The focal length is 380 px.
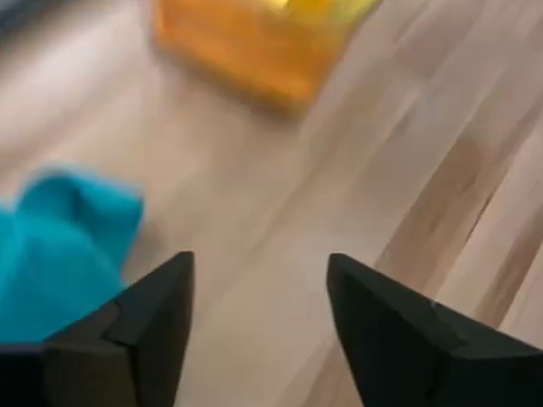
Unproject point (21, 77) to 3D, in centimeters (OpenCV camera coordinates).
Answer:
(-18.5, -9.4, 26.4)

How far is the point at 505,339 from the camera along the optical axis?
6.5 centimetres

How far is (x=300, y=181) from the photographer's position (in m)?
0.273

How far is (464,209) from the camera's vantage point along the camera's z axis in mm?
287

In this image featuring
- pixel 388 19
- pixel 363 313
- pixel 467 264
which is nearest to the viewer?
pixel 363 313

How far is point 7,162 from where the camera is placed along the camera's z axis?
9.44 inches

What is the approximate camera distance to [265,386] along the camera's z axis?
221 millimetres

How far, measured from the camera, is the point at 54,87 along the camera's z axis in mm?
266

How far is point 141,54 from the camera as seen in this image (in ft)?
0.949

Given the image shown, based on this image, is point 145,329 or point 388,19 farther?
point 388,19

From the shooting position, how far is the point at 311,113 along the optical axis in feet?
0.971

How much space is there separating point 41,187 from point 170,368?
6.85 inches

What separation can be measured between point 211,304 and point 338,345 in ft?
0.267

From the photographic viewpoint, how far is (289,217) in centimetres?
26.2

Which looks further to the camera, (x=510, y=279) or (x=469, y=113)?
(x=469, y=113)

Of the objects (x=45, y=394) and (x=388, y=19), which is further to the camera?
(x=388, y=19)

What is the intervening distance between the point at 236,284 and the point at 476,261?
16.6cm

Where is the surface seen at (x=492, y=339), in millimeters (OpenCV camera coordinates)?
(35, 22, 64)

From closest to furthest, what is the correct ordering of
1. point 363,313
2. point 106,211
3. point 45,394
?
point 45,394 < point 363,313 < point 106,211

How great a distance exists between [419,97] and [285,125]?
116 millimetres

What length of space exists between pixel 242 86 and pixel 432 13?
198 millimetres

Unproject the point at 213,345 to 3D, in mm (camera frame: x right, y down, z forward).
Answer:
(-35, 84, 223)

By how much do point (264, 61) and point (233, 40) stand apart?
26mm
